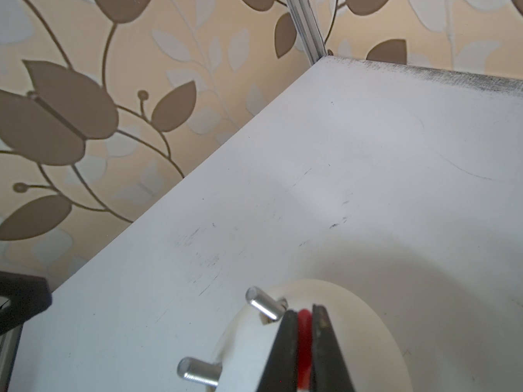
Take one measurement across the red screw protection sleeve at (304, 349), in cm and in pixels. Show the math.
Real size ≈ 2.4 cm
Endpoints: (304, 389), (305, 308)
Apparent size = √((305 − 304)² + (389 − 308)²) = 81 px
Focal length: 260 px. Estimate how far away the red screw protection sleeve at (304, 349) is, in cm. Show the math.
Depth = focal length × real size ÷ apparent size = 260 × 2.4 ÷ 81 = 7.7 cm
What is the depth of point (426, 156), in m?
0.300
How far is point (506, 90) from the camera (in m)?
0.311
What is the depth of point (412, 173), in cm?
29.3
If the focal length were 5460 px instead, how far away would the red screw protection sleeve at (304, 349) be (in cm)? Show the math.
Depth = focal length × real size ÷ apparent size = 5460 × 2.4 ÷ 81 = 161.8 cm
